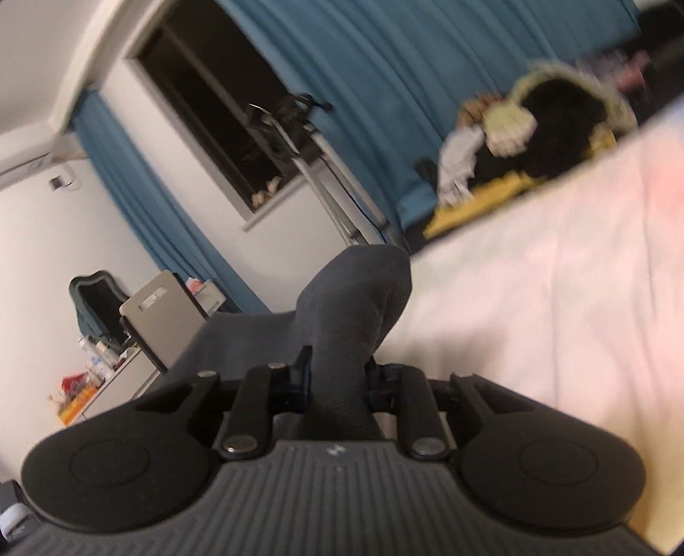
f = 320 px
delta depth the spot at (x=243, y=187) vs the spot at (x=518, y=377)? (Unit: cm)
153.3

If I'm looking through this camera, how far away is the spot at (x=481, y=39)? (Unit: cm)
91.2

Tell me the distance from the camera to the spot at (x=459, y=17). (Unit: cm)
88.5

